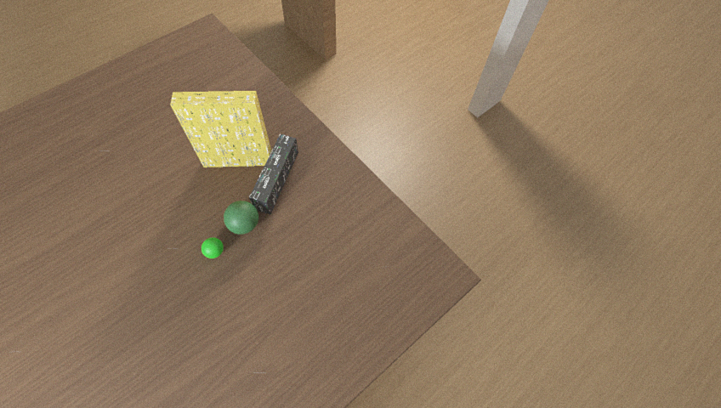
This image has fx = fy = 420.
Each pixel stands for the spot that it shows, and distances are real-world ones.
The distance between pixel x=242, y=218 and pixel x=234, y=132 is 18.2 cm.
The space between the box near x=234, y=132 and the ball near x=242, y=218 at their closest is 11.7 cm.
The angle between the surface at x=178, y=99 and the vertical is 88 degrees.
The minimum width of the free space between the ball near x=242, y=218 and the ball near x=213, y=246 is 2.8 cm.
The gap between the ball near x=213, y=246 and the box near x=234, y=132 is 19.1 cm.
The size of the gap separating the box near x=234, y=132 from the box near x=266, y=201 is 0.7 cm.
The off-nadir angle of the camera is 28 degrees.
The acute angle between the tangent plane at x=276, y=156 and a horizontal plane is 0 degrees.
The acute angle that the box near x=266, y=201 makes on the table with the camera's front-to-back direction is 13 degrees.
